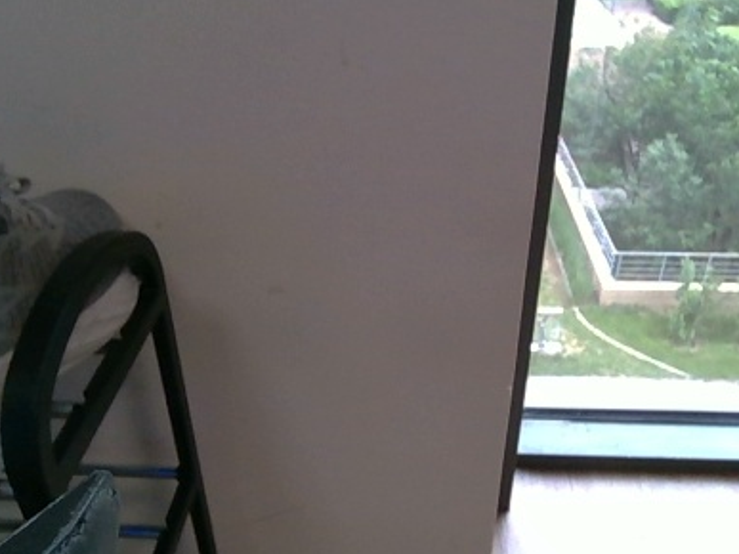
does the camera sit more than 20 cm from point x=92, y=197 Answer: Yes
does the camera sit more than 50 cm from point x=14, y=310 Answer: No
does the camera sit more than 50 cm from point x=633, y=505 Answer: Yes
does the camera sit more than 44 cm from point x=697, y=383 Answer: Yes
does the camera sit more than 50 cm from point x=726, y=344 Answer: Yes
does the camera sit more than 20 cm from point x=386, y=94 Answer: Yes
